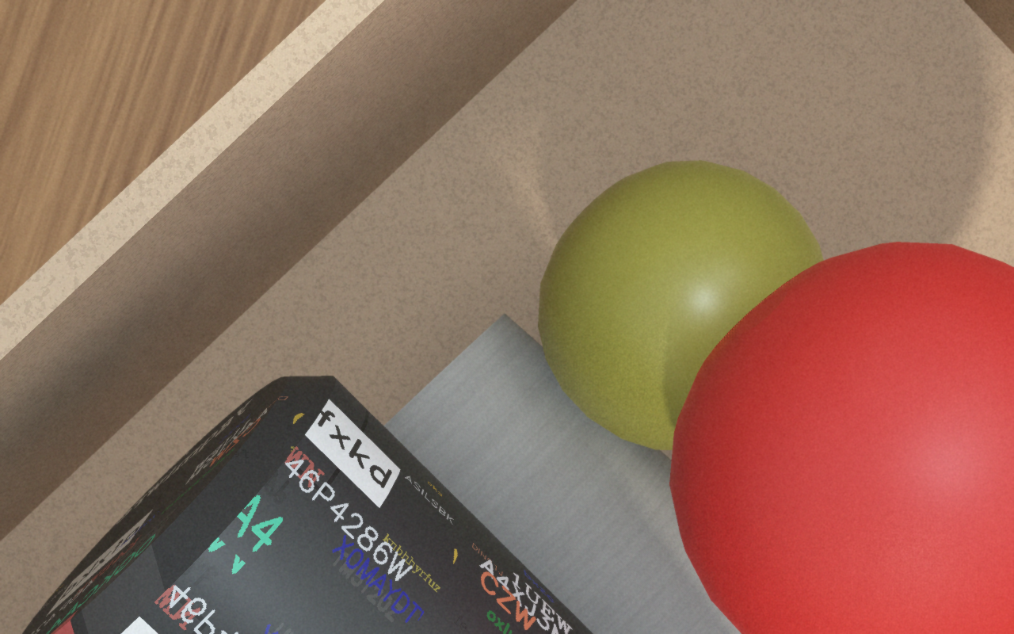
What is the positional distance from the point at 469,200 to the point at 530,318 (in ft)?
0.11

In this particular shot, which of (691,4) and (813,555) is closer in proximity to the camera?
(813,555)

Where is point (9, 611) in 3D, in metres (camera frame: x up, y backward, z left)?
(-0.072, -0.411, 0.122)

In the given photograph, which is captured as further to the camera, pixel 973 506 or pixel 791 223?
pixel 791 223

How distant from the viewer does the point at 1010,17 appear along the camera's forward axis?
1.301ft

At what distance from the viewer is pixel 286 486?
0.27 metres

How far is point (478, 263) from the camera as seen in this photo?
16.21 inches

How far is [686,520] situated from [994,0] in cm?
17.4

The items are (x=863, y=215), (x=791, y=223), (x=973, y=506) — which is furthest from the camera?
(x=863, y=215)

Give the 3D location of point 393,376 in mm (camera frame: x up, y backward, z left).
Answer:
(-15, -412, 28)

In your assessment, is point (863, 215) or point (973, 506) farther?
point (863, 215)

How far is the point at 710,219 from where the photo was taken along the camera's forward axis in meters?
0.33

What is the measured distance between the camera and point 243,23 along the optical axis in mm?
415

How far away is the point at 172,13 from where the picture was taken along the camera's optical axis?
1.363 feet

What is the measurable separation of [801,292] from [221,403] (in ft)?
0.57

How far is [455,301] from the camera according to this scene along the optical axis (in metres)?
0.41

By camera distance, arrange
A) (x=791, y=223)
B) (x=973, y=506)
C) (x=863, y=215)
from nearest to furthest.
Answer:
1. (x=973, y=506)
2. (x=791, y=223)
3. (x=863, y=215)

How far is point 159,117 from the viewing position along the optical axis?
0.41 meters

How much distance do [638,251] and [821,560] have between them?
0.08m

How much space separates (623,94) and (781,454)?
0.16 meters

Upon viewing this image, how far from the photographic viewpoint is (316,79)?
0.833 feet

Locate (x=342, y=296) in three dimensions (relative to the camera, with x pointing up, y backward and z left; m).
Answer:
(0.005, -0.412, 0.040)

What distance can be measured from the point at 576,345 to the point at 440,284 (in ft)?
0.27
